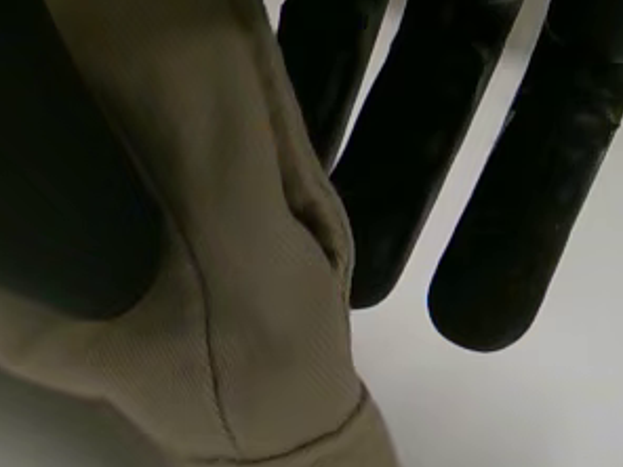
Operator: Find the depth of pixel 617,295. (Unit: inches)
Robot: About 19.6 in from the camera.
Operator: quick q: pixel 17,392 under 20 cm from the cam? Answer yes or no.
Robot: no
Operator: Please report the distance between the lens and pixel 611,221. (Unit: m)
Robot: Around 0.548 m.
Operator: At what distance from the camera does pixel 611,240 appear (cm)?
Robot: 53.3 cm or so.
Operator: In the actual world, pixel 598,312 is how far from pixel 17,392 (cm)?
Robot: It's about 32.0 cm.
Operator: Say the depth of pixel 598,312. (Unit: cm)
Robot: Estimated at 48.3 cm.
